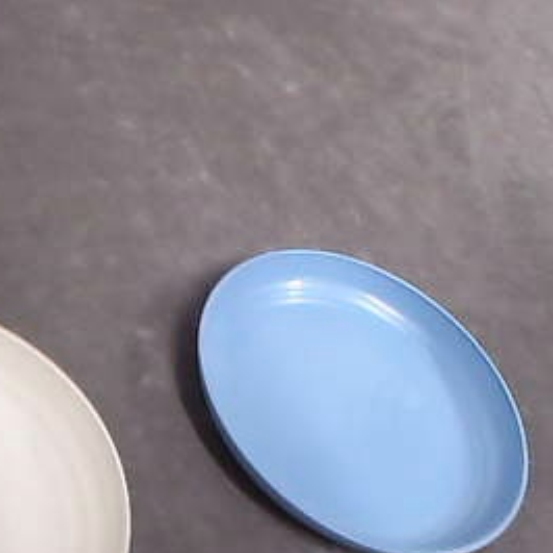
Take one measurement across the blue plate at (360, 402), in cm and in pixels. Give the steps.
Real span: about 19.8 cm
Edges: (207, 292), (512, 520)
Span in the image = sqrt((512 - 207)^2 + (520 - 292)^2) = 381 px
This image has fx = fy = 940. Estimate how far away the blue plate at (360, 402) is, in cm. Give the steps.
Depth = focal length * real span / span in the image = 940 * 19.8 / 381 = 48.9 cm
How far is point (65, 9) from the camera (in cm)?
66.0
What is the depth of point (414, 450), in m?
0.524
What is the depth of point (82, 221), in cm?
52.7
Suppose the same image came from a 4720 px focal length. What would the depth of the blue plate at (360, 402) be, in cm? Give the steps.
Depth = focal length * real span / span in the image = 4720 * 19.8 / 381 = 245.3 cm
